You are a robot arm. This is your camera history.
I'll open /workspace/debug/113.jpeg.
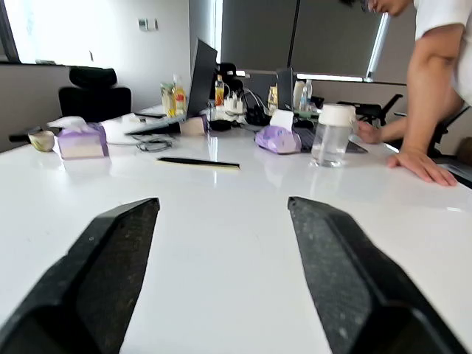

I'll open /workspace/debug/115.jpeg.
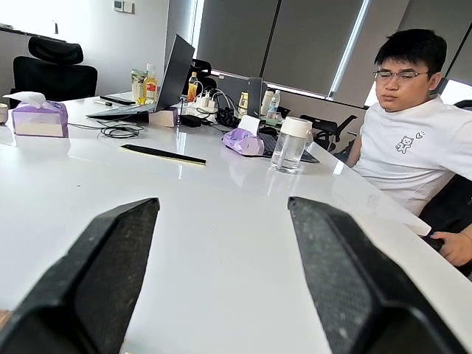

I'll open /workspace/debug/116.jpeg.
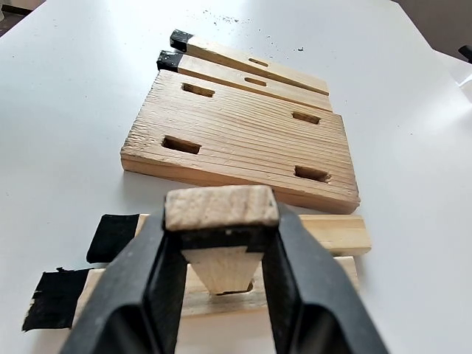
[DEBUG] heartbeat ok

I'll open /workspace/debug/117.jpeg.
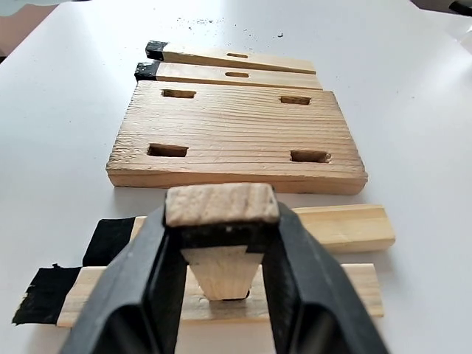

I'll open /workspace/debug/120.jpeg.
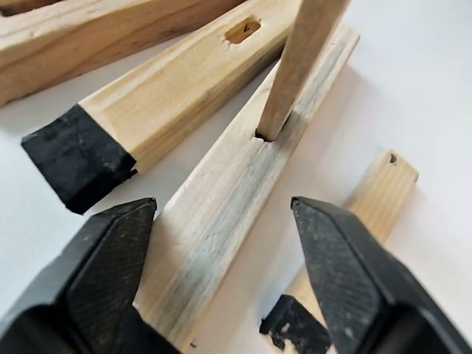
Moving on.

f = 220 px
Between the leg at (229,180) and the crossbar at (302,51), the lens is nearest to the crossbar.
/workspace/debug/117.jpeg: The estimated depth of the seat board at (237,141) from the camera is 20.3 cm.
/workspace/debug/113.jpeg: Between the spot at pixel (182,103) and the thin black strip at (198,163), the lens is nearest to the thin black strip at (198,163).
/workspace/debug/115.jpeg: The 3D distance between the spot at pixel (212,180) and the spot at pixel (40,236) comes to 31.4 cm.
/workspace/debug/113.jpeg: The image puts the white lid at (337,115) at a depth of 54.5 cm.
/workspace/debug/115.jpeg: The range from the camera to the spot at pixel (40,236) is 26.7 cm.
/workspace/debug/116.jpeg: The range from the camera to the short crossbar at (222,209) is 7.1 cm.
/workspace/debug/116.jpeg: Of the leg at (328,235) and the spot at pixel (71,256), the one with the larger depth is the leg at (328,235).
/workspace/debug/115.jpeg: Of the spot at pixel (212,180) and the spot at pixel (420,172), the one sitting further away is the spot at pixel (420,172).
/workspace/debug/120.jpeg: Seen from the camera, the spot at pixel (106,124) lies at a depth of 9.6 cm.
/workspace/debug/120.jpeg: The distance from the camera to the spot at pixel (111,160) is 9.2 cm.
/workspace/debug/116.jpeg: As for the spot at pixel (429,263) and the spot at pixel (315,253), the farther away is the spot at pixel (429,263).
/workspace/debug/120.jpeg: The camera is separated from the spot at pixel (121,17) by 11.3 cm.
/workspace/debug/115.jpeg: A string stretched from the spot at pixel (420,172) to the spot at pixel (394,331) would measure 98.5 cm.
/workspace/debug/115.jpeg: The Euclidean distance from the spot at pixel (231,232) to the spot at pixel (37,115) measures 52.7 cm.
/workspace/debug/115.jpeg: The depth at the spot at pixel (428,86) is 74.4 cm.
